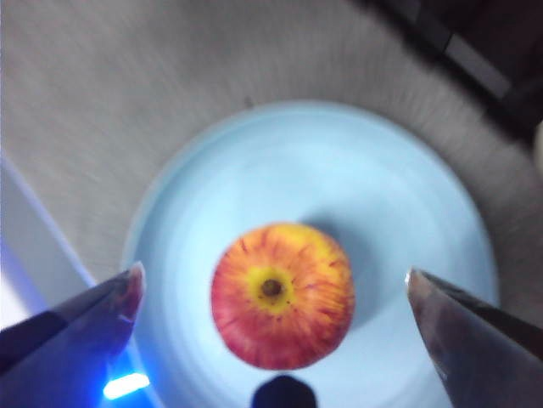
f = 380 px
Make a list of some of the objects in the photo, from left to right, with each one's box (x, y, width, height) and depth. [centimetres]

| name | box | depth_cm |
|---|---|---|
| light blue plate | [125, 102, 372, 306] | 22.4 |
| red and yellow apple | [211, 224, 144, 146] | 16.3 |

